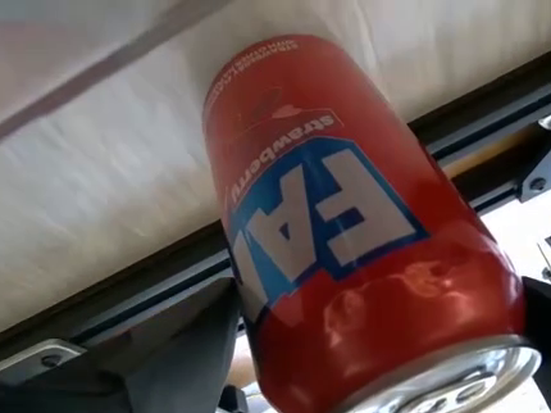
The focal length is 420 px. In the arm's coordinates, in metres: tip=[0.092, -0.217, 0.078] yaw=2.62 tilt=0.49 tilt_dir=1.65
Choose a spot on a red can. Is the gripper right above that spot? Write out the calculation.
Red can: pixel (359, 258)
Going straight down, the gripper lands at: (372, 300)
Error right in the image ~ -0.007 m
Error up in the image ~ 0.024 m
Image right, in the arm's axes = (cos(yaw), sin(yaw)) = (cos(2.62), sin(2.62)) = (-0.867, 0.498)
Image up, in the arm's axes = (-sin(yaw), cos(yaw)) = (-0.498, -0.867)
Move = error right * image right + error up * image up = -0.007 * (-0.867, 0.498) + 0.024 * (-0.498, -0.867) = (-0.006, -0.024) m
Goal = tip + move = (0.092, -0.217) + (-0.006, -0.024) = (0.086, -0.241) m
Length of the move = sqrt((-0.006)**2 + (-0.024)**2) = 0.025 m
Lined up (within 0.02 m)? 0.025 >= 0.02, so no
